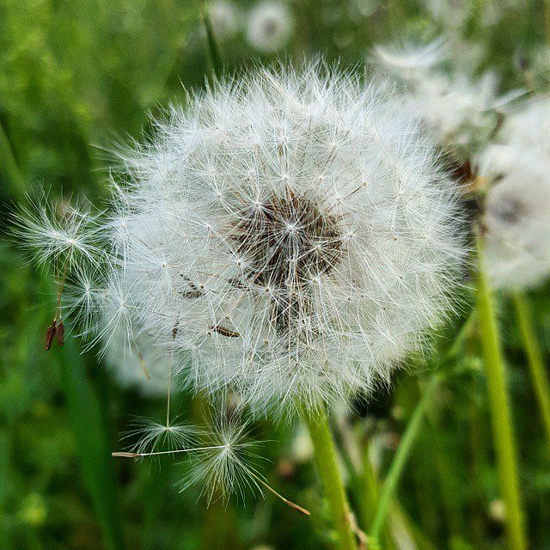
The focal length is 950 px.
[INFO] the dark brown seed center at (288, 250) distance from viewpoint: 12.3 centimetres
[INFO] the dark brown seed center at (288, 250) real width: 1.4 centimetres
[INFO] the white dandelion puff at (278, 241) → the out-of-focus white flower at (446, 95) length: 4.9 centimetres
